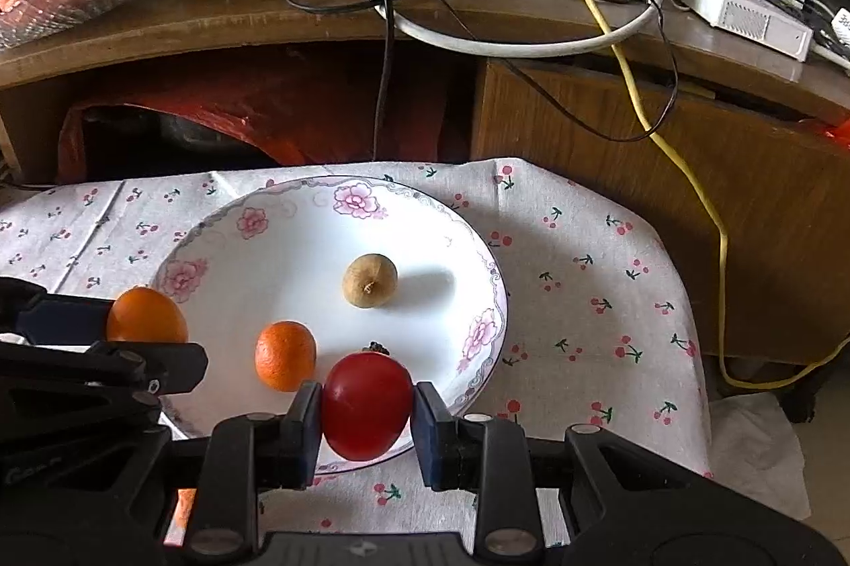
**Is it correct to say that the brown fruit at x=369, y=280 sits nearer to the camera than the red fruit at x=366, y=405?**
No.

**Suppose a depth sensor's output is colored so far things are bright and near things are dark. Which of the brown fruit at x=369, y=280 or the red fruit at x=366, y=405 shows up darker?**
The red fruit.

